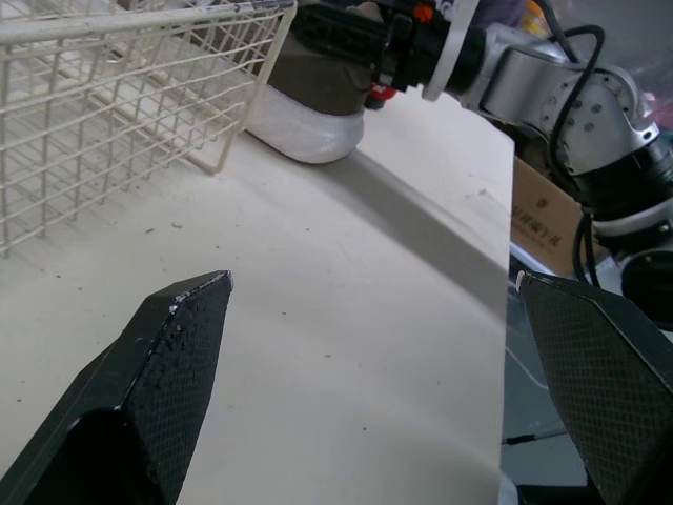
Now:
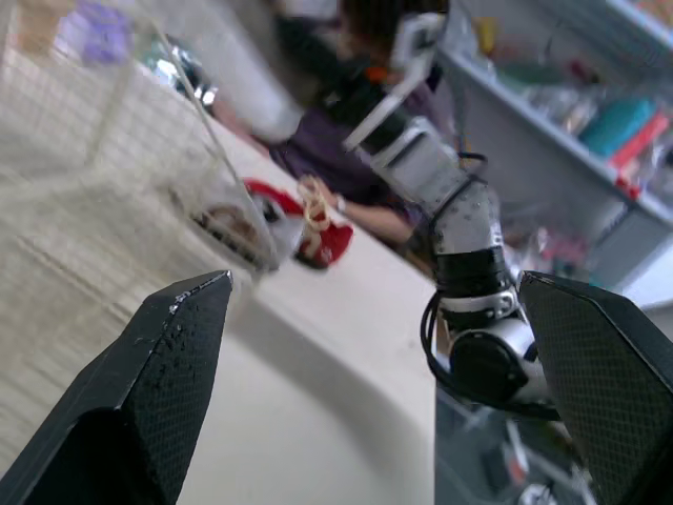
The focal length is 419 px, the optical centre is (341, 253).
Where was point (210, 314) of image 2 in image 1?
on the gripper
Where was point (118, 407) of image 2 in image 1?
on the gripper
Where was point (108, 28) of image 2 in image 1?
out of view
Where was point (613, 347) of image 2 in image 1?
on the gripper
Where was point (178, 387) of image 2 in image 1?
on the gripper
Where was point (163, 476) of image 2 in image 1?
on the gripper
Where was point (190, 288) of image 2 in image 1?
on the gripper
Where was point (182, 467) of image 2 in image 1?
on the gripper
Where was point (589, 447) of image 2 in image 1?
on the gripper
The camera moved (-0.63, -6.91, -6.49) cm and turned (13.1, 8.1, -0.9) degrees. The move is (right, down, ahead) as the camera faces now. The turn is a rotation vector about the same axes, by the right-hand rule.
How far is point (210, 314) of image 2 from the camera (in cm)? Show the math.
Same point in image 1: it moves with the camera, so can't triangulate
Estimated depth: about 8.7 cm
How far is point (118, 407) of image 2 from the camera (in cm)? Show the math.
Same point in image 1: it moves with the camera, so can't triangulate
Estimated depth: about 5.5 cm
